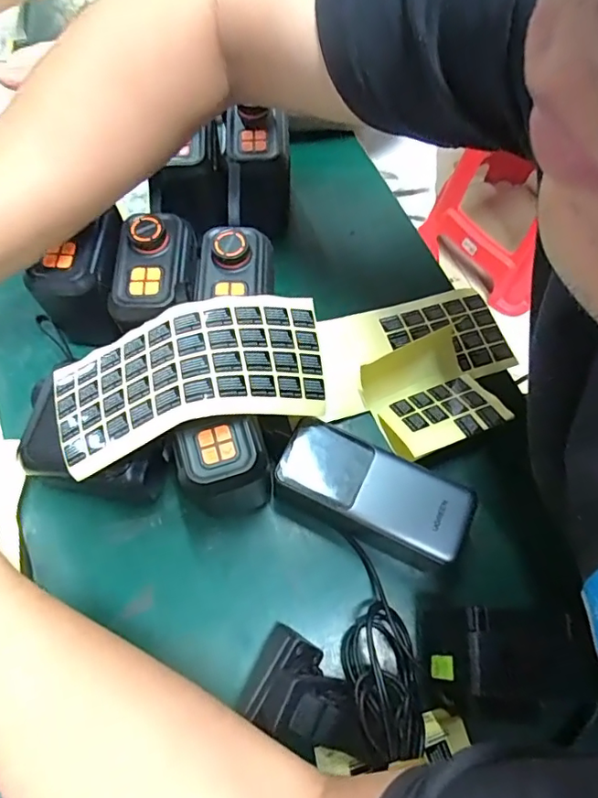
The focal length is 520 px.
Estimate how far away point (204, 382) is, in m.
0.31
